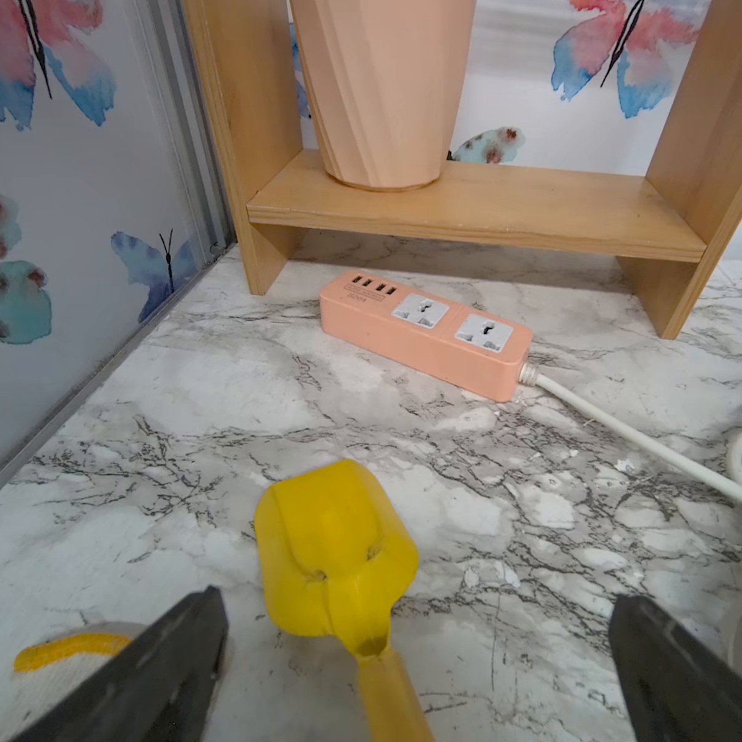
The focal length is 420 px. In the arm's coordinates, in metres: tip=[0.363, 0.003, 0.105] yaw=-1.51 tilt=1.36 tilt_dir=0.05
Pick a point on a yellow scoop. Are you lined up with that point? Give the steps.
Yellow scoop: at (337, 547)
Going straight down, the gripper lands at: (403, 712)
Error right in the picture ~ -0.031 m
Error up in the picture ~ 0.054 m
Picture right, in the arm's axes = (cos(yaw), sin(yaw)) = (cos(-1.51), sin(-1.51)) = (0.061, -0.998)
Picture up, in the arm's axes = (-sin(yaw), cos(yaw)) = (0.998, 0.061)
Move = error right * picture right + error up * picture up = -0.031 * (0.061, -0.998) + 0.054 * (0.998, 0.061) = (0.052, 0.034) m
Goal = tip + move = (0.363, 0.003) + (0.052, 0.034) = (0.415, 0.037) m
Distance to move = sqrt(0.052**2 + 0.034**2) = 0.062 m
Lined up (within 0.02 m)? 0.062 >= 0.02, so no
